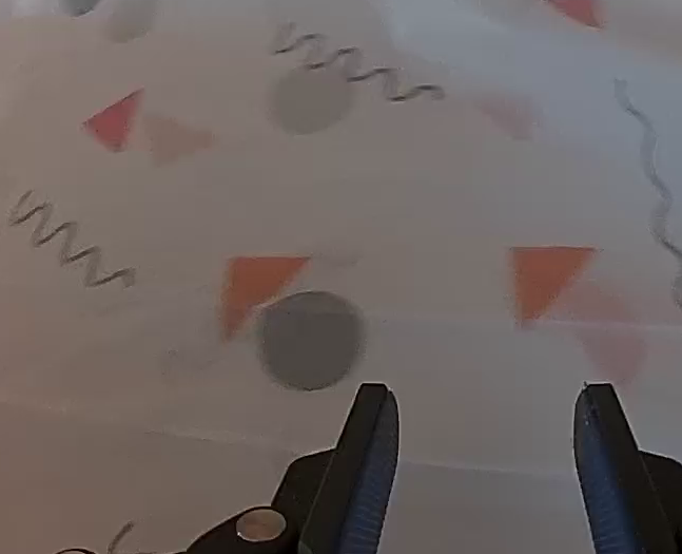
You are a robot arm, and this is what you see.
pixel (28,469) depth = 18 centimeters
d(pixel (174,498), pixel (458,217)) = 12 centimeters
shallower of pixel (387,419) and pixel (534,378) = pixel (387,419)
